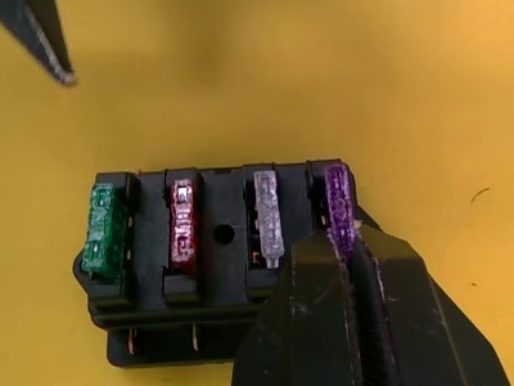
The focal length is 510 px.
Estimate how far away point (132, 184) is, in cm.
12.5
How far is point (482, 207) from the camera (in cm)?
14.1
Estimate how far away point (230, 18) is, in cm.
16.4
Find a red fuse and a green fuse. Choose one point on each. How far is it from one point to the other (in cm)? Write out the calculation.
Red fuse: at (184, 212), depth: about 12.0 cm
Green fuse: at (103, 251), depth: about 11.3 cm
Difference across the image: about 1.9 cm
Depth difference = 12.0 - 11.3 = 0.7 cm
Distance = sqrt(difference across the image^2 + depth difference^2) = sqrt(1.9^2 + 0.7^2) = 2.0 cm
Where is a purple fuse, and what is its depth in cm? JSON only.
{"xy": [338, 176], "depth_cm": 11.3}
